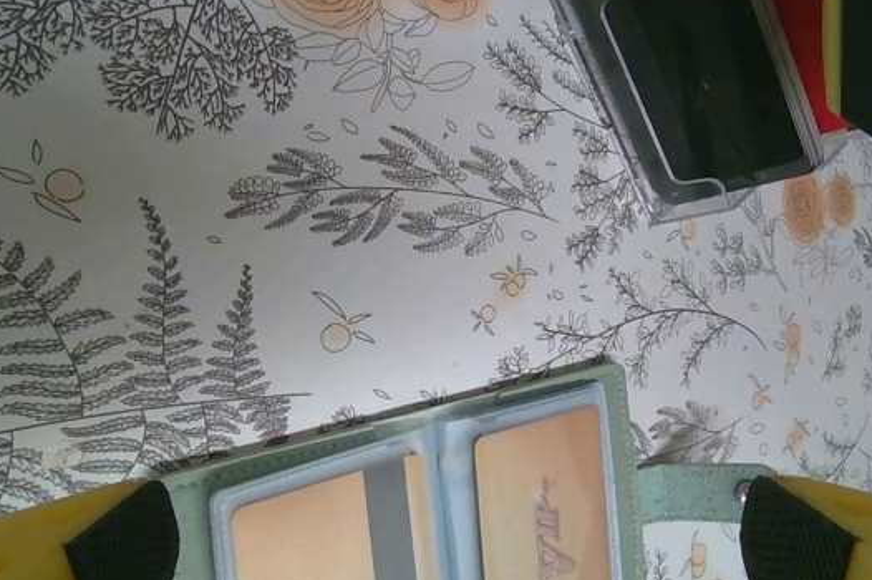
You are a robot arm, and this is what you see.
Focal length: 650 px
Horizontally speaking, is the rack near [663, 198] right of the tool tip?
yep
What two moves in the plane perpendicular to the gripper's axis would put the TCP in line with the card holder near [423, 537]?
left by 0.8 centimeters / down by 7.1 centimeters
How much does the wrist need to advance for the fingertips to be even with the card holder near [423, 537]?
5.8 centimeters
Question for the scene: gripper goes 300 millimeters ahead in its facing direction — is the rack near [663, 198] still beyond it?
nope
